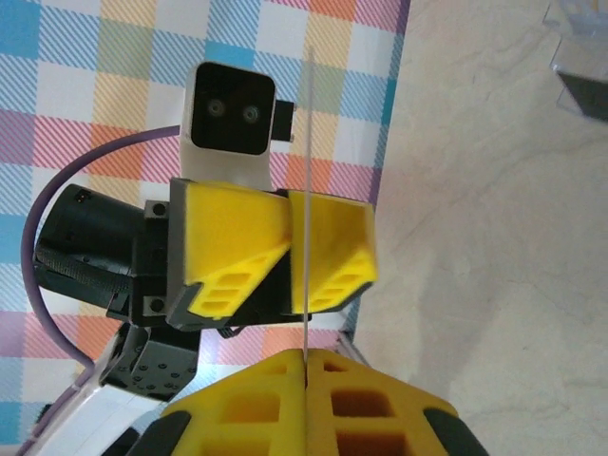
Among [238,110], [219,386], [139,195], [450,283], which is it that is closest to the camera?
[219,386]

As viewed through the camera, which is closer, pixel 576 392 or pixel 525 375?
pixel 576 392

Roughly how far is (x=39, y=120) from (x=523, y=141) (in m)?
0.722

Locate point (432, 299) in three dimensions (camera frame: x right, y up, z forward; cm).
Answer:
(17.1, -9.0, 47.7)

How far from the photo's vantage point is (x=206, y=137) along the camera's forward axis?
18.9cm

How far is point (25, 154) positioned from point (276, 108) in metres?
0.635

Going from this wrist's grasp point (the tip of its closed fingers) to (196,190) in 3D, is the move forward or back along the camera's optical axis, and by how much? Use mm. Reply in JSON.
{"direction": "forward", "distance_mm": 27}

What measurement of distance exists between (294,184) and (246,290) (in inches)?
23.97

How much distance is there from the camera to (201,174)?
0.192m

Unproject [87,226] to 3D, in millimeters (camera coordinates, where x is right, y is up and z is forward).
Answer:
(-125, 2, 219)

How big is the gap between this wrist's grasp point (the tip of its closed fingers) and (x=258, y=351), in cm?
71.4

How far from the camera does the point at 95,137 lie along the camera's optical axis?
650mm

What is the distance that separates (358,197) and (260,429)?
0.718m

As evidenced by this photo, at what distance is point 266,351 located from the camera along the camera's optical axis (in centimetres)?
77.2

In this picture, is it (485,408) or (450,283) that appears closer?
(485,408)

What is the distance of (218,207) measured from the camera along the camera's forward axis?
0.117m

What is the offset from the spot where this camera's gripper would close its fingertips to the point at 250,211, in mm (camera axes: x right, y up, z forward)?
(-17, 41, 22)

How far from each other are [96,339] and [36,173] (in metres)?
0.311

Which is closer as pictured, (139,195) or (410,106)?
(410,106)

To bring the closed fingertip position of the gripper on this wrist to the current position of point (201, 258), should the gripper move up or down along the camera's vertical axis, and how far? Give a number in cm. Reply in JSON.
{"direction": "up", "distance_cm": 2.6}

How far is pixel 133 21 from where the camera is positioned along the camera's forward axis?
0.634 meters

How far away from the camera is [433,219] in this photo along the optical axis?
497 millimetres

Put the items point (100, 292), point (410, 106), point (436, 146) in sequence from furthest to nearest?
1. point (410, 106)
2. point (436, 146)
3. point (100, 292)

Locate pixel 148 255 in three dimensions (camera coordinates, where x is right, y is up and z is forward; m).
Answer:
(-0.070, -0.012, 0.174)

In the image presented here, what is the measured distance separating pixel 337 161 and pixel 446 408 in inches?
27.46

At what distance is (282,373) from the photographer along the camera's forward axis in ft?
0.256

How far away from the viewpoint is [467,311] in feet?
1.345
